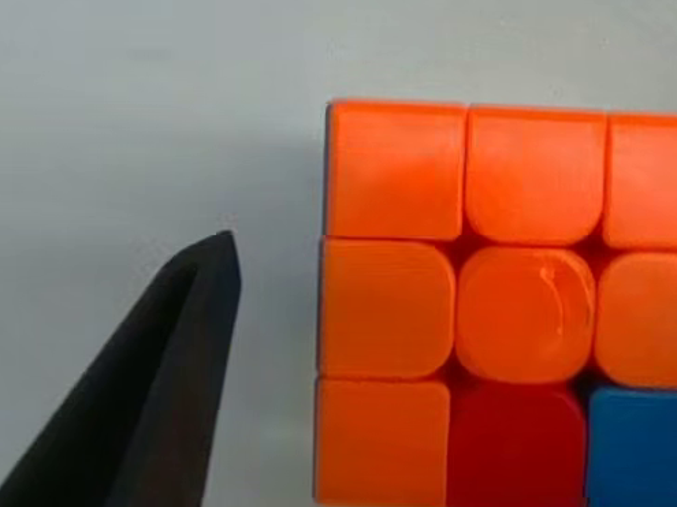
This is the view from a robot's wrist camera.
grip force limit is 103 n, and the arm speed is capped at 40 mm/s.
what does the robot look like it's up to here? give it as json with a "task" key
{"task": "probably reaching for or handling a puzzle cube"}
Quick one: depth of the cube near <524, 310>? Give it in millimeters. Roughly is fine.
about 118 mm
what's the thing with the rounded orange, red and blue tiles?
it's a rubik's-style puzzle cube.
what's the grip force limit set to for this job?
the grip force limit is 103 n.
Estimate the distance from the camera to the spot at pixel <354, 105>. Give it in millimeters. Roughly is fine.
about 121 mm
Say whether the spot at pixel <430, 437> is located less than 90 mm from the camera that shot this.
nope
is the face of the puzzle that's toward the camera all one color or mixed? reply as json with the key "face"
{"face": "mixed"}
